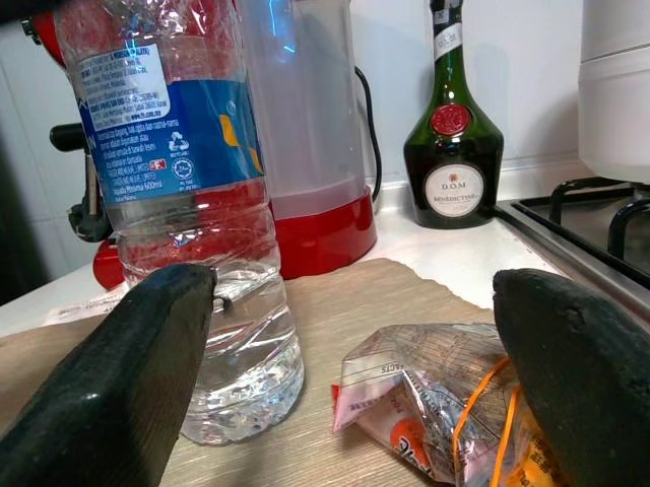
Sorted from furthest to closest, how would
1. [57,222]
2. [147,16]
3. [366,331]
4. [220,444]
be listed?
1. [57,222]
2. [366,331]
3. [220,444]
4. [147,16]

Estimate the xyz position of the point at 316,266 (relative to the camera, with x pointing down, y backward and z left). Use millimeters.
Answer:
(22, -352, 7)

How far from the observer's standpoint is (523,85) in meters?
0.489

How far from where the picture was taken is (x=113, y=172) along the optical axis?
5.07 inches

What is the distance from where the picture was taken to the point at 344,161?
1.143 ft

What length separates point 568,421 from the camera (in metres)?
0.072

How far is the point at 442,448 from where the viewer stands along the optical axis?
10.4cm

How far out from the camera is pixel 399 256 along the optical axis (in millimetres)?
383

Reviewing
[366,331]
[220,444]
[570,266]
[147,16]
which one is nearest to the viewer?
[147,16]

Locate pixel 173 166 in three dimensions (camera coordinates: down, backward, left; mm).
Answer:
(-23, -127, 46)

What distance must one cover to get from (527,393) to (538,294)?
0.88 inches

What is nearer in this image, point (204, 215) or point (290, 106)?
point (204, 215)

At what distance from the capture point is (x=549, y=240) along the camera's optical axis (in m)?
0.342

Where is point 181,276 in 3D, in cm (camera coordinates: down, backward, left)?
(0.7, -8.2, 2.8)

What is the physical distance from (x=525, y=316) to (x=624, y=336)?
2.3 centimetres

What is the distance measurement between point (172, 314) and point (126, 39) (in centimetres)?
9.0

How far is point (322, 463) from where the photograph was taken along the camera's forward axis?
14.0 cm

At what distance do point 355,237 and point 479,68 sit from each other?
28.4 centimetres

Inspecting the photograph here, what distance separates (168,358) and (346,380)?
0.243 feet

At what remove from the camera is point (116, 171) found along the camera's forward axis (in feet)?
0.421

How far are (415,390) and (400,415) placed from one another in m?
0.012

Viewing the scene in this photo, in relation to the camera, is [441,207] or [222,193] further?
[441,207]

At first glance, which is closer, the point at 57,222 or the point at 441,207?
the point at 441,207
